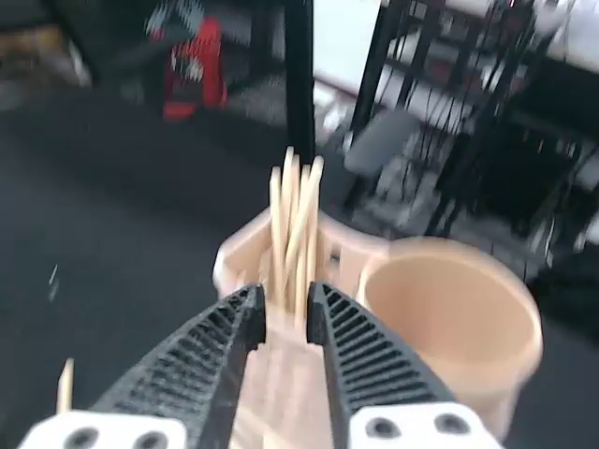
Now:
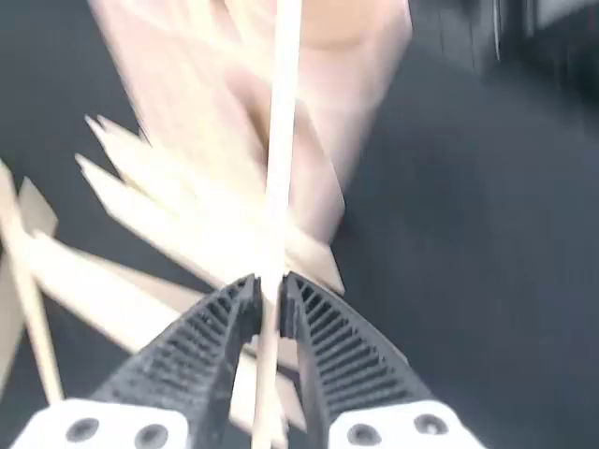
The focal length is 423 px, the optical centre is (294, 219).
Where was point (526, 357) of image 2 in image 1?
out of view
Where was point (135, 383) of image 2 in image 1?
on the gripper
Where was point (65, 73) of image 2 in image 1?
[151, 269]
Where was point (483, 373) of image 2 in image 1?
out of view
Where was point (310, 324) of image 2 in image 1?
on the gripper
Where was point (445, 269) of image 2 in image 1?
out of view
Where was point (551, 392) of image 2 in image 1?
out of view
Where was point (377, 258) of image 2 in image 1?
out of view
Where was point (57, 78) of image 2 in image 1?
[143, 273]
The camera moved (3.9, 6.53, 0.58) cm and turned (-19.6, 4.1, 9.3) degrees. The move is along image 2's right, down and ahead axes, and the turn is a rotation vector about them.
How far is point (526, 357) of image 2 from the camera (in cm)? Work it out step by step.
Match in image 1: out of view, so can't triangulate
Depth ~ 30.0 cm
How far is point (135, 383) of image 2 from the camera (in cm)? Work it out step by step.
Match in image 1: it moves with the camera, so can't triangulate
Depth ~ 8.6 cm
